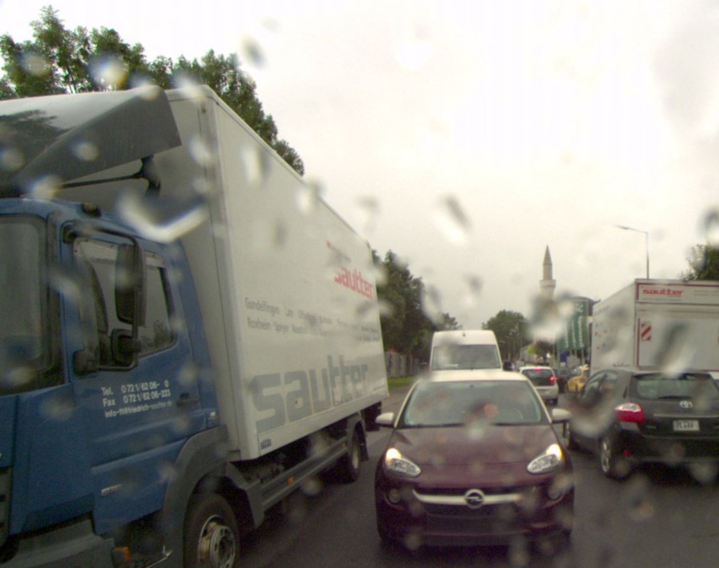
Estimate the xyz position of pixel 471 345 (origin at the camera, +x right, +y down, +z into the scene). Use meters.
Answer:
(3.06, 1.63, 15.35)

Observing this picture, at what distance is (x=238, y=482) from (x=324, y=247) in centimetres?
376

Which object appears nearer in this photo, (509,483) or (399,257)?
(509,483)

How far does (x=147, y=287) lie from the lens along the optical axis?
415cm

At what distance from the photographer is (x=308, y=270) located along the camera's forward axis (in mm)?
6606

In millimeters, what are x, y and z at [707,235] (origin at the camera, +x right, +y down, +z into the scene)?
(14009, -2085, 21860)

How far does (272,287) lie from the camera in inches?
212

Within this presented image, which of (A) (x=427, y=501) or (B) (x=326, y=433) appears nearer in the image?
(A) (x=427, y=501)

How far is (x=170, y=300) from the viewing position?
13.7 ft

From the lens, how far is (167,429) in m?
3.84

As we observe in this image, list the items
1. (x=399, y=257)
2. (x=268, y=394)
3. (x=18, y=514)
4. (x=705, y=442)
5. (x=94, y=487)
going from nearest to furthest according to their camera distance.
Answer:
(x=18, y=514), (x=94, y=487), (x=268, y=394), (x=705, y=442), (x=399, y=257)

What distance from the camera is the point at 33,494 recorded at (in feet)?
9.03

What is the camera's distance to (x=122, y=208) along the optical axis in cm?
462

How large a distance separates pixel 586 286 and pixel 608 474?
8297 millimetres

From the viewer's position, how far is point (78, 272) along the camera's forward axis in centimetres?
350

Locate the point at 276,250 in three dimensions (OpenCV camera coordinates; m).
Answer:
(-0.69, -0.28, 5.76)

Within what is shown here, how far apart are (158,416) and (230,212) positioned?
1663mm

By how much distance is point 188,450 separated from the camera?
387 cm

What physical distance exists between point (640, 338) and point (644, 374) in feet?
2.96

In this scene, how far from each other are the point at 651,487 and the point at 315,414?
14.7ft

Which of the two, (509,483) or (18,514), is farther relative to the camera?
(509,483)

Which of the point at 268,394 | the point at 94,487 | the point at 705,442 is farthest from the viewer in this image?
the point at 705,442

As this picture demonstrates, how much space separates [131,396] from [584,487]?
593 centimetres
